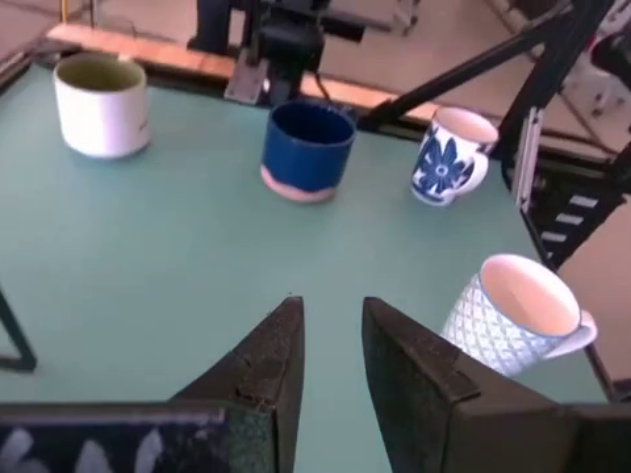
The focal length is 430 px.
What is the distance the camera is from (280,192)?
1.690 ft

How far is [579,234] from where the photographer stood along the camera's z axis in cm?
77.3

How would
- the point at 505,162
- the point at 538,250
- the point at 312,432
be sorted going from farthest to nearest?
the point at 505,162 > the point at 538,250 > the point at 312,432

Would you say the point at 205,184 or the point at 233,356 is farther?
the point at 205,184

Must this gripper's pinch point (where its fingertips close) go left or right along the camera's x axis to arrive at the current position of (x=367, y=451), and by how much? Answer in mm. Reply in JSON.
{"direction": "right", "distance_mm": 35}

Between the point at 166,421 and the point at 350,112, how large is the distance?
67.9 cm

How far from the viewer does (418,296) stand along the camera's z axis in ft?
1.484

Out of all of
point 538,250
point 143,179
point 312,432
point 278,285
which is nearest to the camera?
point 312,432

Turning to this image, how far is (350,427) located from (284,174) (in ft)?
0.932

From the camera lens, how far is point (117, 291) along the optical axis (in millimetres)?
374

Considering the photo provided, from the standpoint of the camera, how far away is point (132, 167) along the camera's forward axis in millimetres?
495

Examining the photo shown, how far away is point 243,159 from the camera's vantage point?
55.3 cm

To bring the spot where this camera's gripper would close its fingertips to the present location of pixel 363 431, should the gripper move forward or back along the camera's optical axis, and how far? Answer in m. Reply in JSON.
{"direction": "forward", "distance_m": 0.227}

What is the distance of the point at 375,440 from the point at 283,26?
50.3cm

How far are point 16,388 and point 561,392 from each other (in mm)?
465

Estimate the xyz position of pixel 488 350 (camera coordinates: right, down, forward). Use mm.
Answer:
(140, 92, 350)

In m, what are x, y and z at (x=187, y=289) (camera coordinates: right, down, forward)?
(-0.120, 0.050, 0.392)

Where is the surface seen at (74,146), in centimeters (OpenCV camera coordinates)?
(-28.2, -10.5, 48.2)

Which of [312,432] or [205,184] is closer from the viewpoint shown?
[312,432]

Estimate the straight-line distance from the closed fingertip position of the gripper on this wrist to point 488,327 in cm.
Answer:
27.0

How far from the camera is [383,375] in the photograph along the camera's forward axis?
0.085 metres

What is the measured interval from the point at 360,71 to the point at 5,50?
87.04 inches

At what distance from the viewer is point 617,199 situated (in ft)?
2.391

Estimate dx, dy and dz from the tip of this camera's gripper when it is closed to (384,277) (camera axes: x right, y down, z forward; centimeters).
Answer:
(6.8, 2.4, 35.0)

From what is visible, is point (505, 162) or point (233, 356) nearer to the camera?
point (233, 356)

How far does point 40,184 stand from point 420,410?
1.627 ft

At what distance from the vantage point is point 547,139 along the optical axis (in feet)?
2.581
